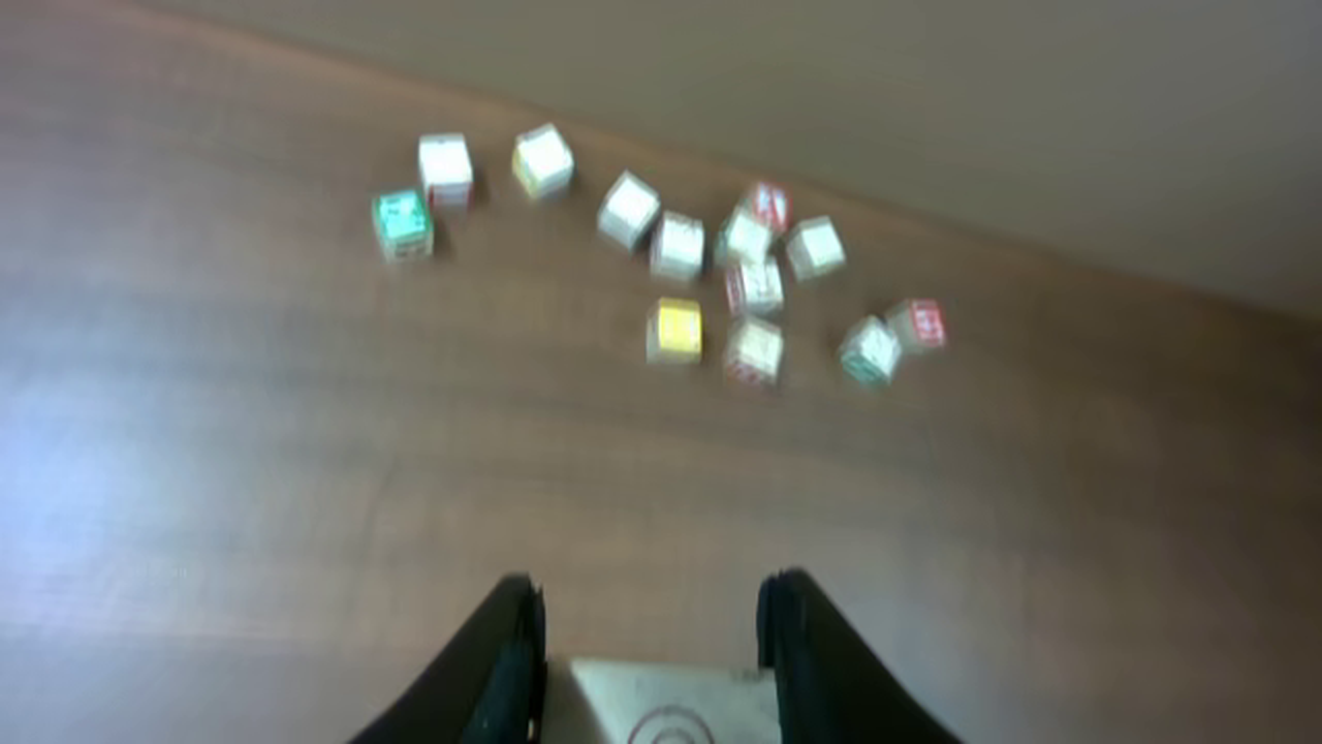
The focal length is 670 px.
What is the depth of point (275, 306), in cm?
40.5
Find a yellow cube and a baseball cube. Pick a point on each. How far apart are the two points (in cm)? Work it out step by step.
Yellow cube: at (676, 313), depth ≈ 45.4 cm
Baseball cube: at (631, 205), depth ≈ 46.7 cm
Gap across the image ≈ 8.2 cm
Depth gap = 46.7 − 45.4 = 1.3 cm
Distance = √(gap across the image² + depth gap²) = √(8.2² + 1.3²) = 8.3 cm
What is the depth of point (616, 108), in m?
0.496
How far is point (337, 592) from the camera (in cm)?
37.2
